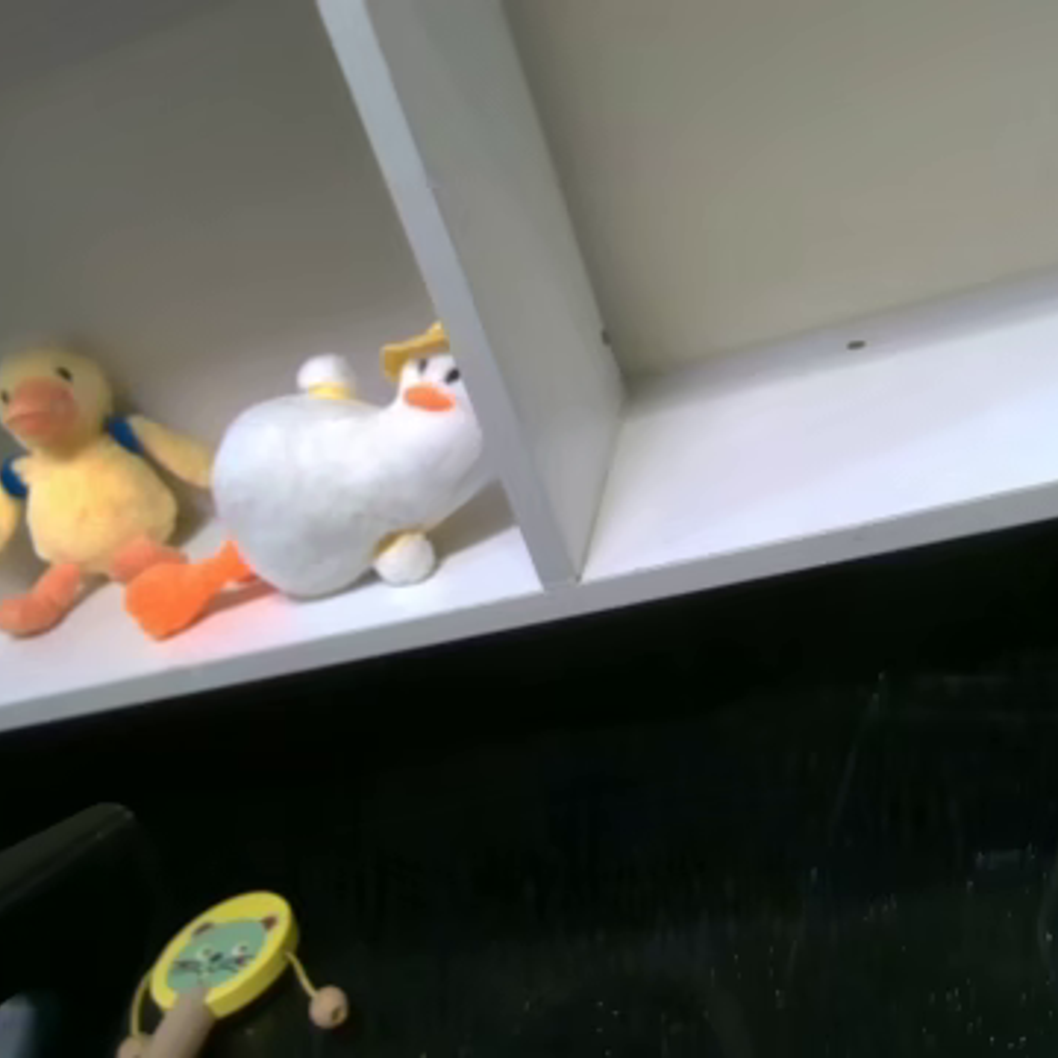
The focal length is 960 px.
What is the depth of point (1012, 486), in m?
0.309
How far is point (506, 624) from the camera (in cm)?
35.5
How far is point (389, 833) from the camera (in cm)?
37.5
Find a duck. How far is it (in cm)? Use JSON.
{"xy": [80, 480], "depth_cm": 47.2}
